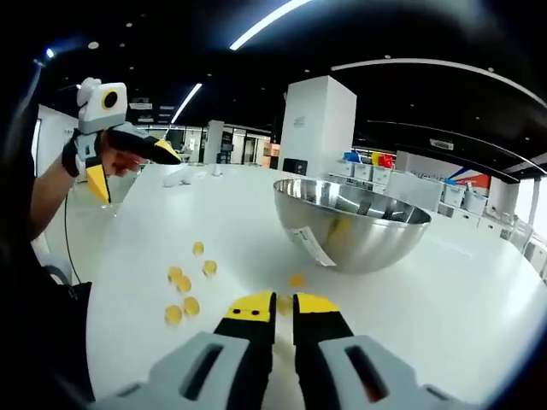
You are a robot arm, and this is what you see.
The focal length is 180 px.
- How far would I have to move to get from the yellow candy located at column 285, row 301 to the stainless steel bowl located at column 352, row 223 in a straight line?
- 9.1 centimetres.
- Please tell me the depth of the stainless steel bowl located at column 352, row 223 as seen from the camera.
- 12.4 centimetres.
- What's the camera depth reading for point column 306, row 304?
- 9.1 centimetres.
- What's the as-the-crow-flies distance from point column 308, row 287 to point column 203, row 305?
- 10.3 centimetres.
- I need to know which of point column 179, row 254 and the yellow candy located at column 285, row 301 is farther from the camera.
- Point column 179, row 254.
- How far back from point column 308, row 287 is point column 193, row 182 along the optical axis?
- 48.3 centimetres.
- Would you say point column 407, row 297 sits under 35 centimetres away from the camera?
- Yes.
